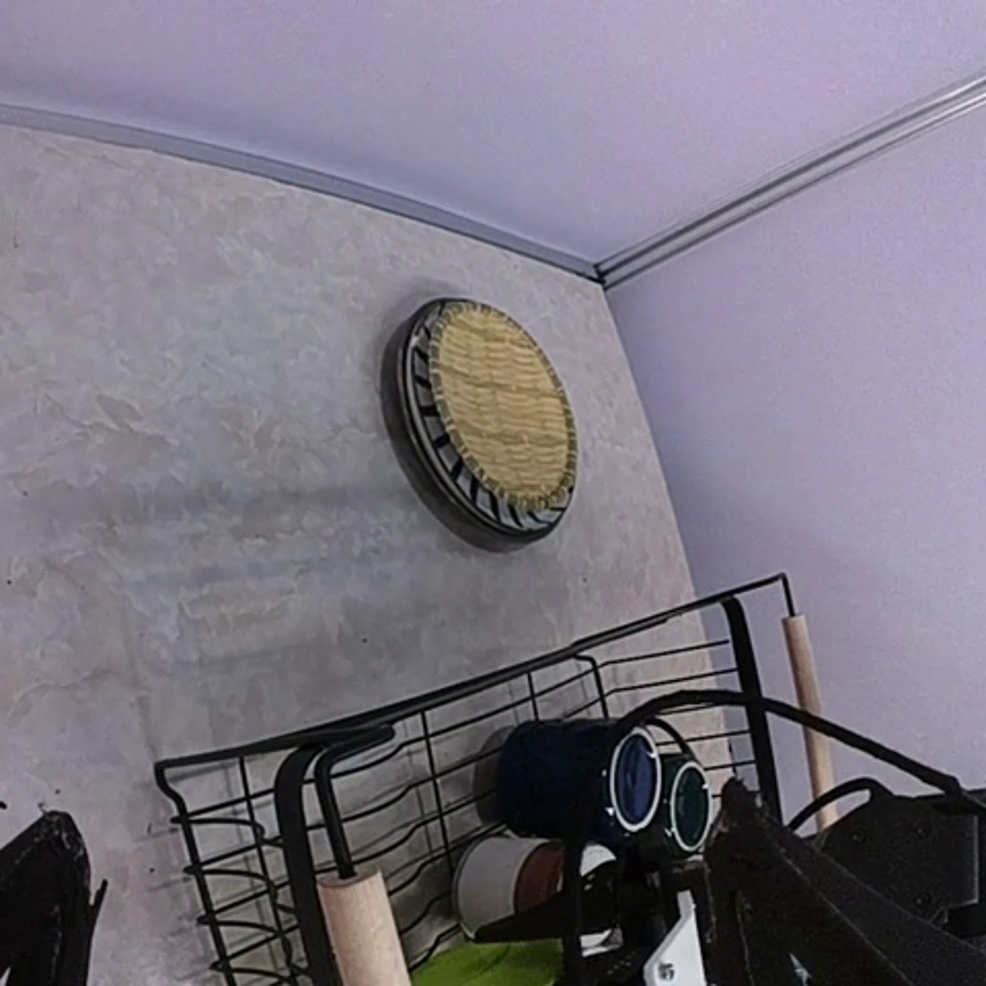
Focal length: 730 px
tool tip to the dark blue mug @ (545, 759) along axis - 10.4 inches
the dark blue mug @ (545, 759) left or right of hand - right
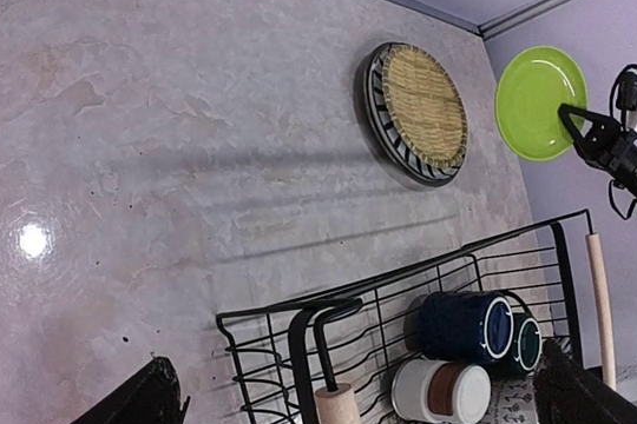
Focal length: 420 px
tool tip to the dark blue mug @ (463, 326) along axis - 9.4 inches
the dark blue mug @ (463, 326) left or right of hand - right
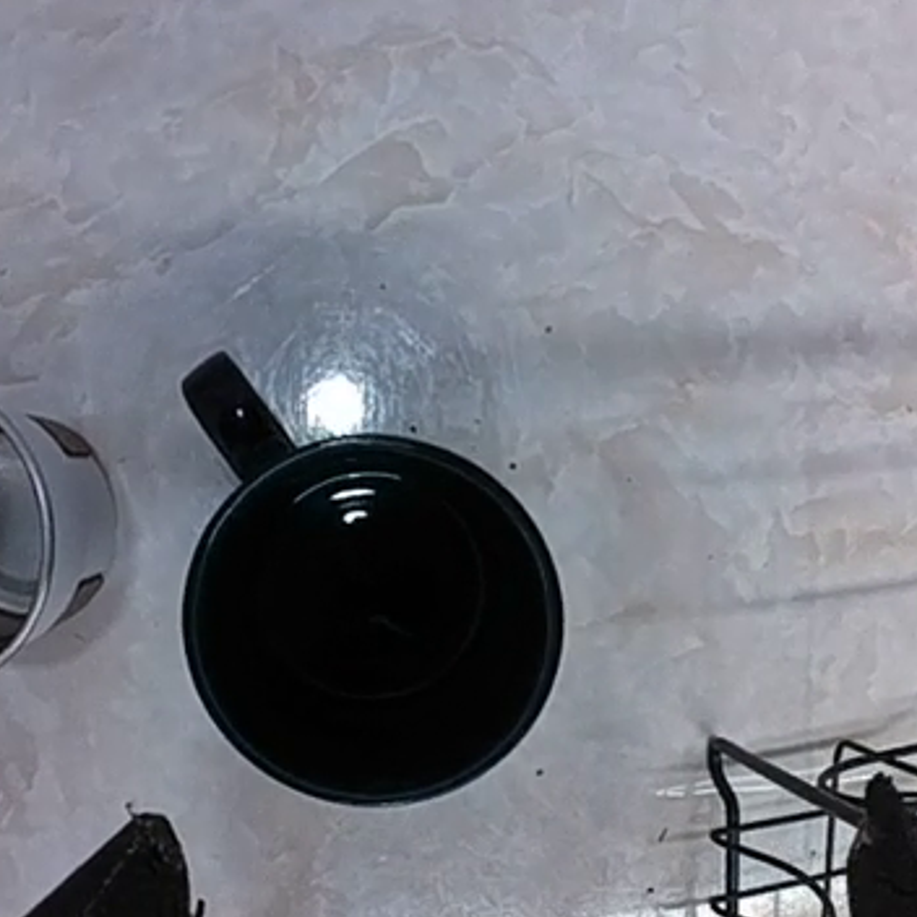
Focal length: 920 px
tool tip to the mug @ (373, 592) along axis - 6.6 inches
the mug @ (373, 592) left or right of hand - left
